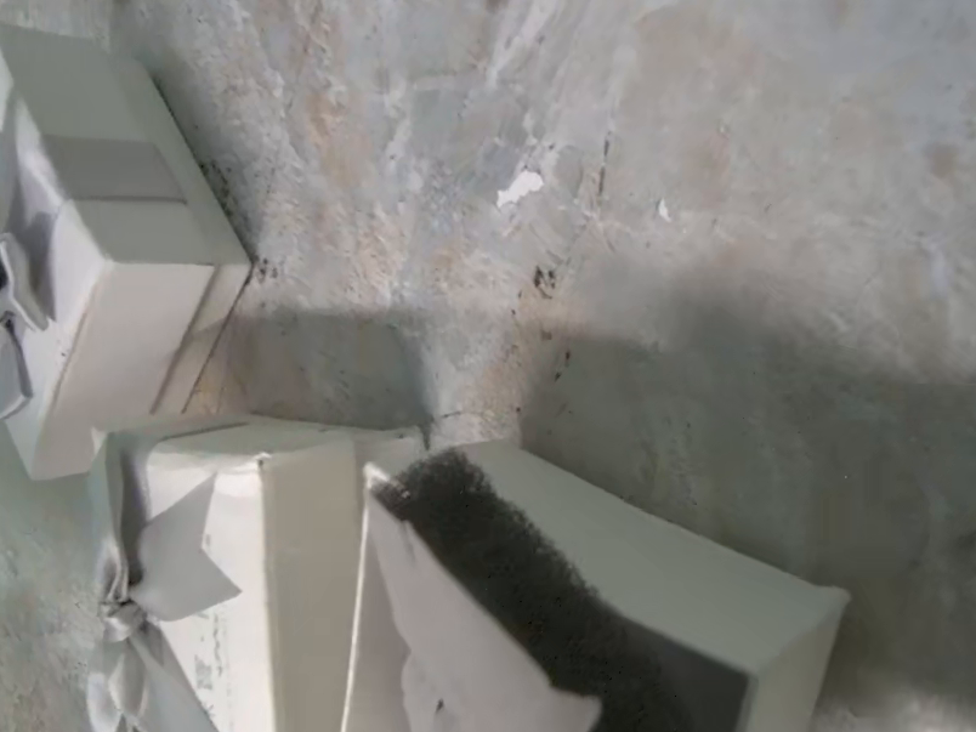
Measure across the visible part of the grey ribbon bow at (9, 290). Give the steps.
Physical size ≈ 6.7 cm
Endpoints: (4, 417), (15, 150)
Size in the image = sqrt((15 - 4)^2 + (417 - 150)^2) = 267 px
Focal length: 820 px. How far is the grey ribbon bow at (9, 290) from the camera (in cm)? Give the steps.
Depth = focal length * physical size / size in the image = 820 * 6.7 / 267 = 20.6 cm
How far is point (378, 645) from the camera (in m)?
0.134
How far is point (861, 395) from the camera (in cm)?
11.8
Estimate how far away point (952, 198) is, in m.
0.109
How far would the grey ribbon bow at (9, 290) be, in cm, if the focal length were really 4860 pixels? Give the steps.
Depth = focal length * physical size / size in the image = 4860 * 6.7 / 267 = 122.0 cm
